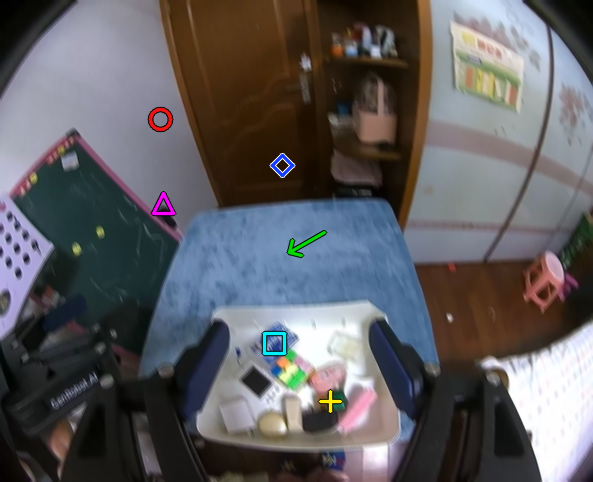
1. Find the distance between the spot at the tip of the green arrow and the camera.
56.2 cm
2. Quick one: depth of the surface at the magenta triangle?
104.5 cm
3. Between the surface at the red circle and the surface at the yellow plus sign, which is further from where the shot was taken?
the surface at the red circle
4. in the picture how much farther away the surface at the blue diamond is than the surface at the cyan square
107.5 cm
